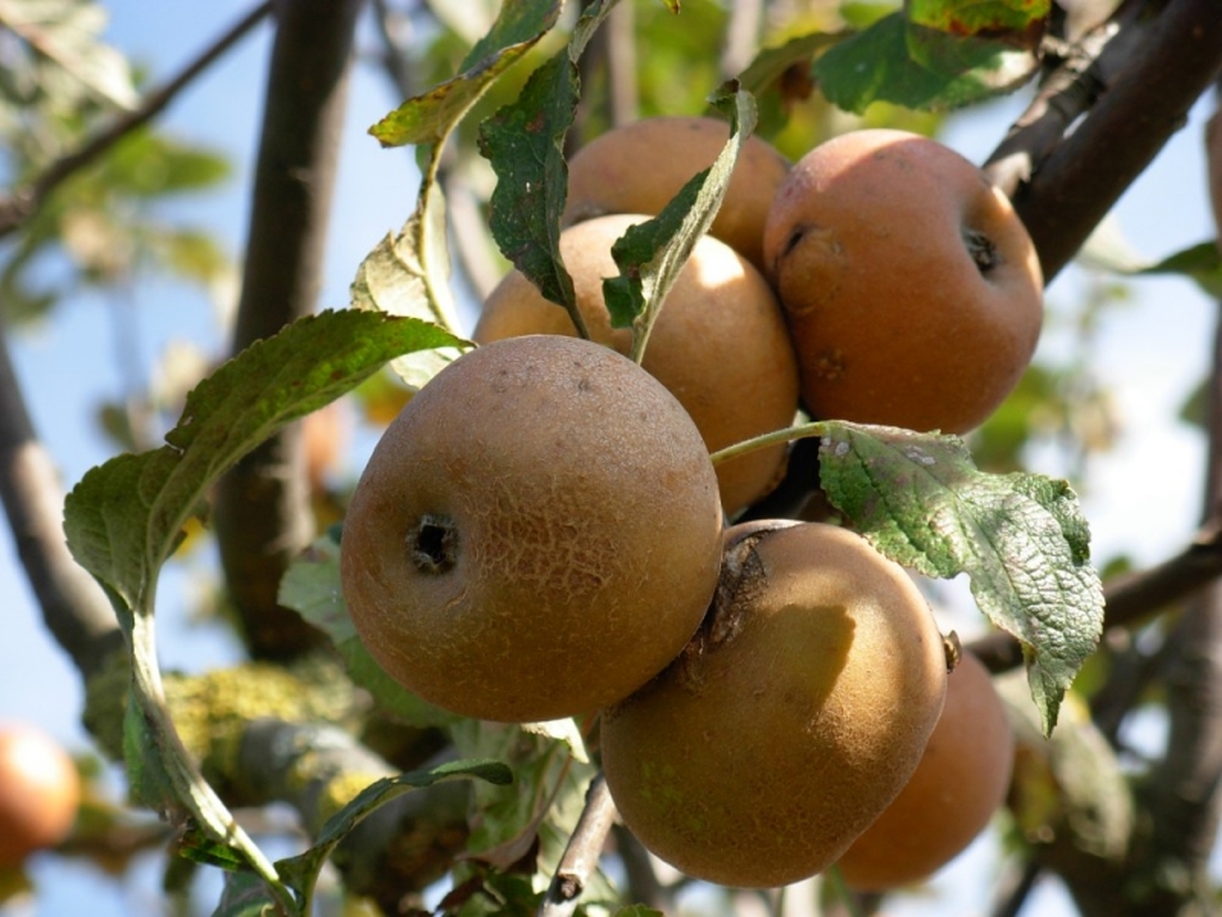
From this vantage point, how far off is the apple cluster at <646, 540>?
approximately 35.0 centimeters
From this vantage point, how far off is the green leaf at <220, 436>?
approximately 40.3 centimeters
From this vantage point, how far off is the golden brown apple at <533, 534>?
approximately 34.5 centimeters
From this vantage point, how far off is the sunlit leaf at <978, 540>?
approximately 36.1 centimeters
Would you mind estimating how wide the apple cluster at <646, 540> is?
approximately 12.5 centimeters
How wide is the golden brown apple at <533, 534> from the gripper's point of view?
approximately 6.4 centimeters
